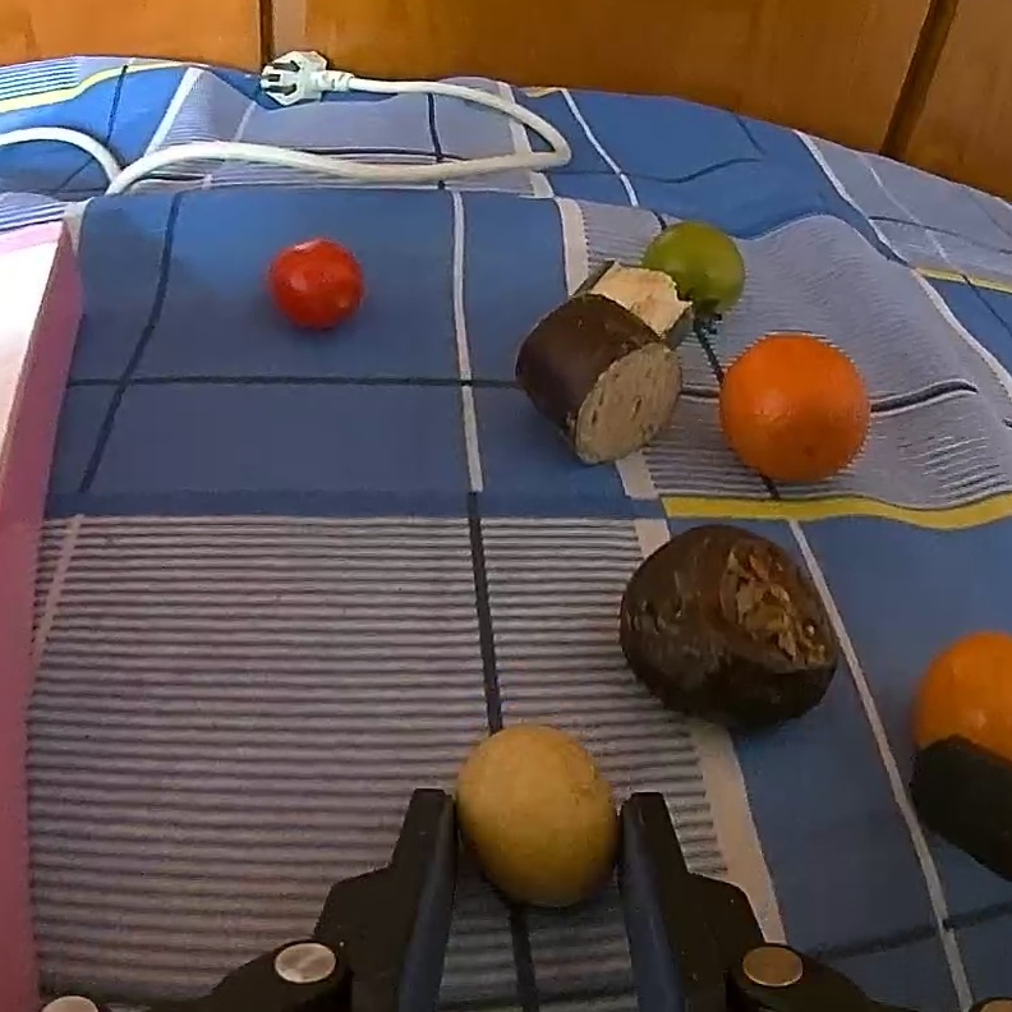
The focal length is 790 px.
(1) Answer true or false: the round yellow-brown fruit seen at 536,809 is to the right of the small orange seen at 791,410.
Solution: false
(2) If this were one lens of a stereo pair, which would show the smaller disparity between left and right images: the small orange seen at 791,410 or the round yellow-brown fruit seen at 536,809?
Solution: the small orange
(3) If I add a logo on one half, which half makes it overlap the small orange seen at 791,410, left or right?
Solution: right
